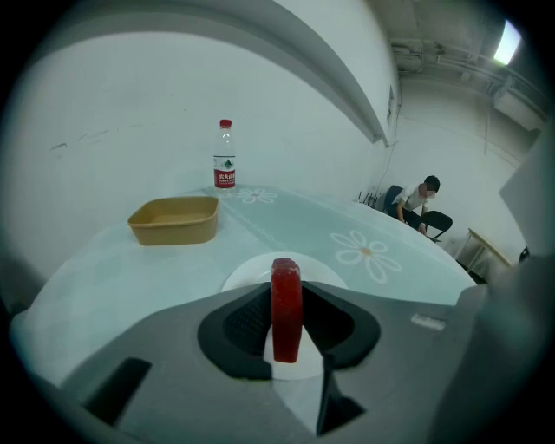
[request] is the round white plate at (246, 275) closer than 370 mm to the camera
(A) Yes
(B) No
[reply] (A) Yes
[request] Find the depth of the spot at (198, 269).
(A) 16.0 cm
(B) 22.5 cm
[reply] (A) 16.0 cm
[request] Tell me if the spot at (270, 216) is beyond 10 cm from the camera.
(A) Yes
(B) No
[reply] (A) Yes
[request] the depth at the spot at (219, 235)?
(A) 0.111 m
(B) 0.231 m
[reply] (B) 0.231 m
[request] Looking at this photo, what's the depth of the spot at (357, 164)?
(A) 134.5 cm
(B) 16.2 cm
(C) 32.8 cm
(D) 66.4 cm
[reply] (A) 134.5 cm
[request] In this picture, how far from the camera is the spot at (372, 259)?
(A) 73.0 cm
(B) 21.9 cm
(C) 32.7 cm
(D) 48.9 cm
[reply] (B) 21.9 cm
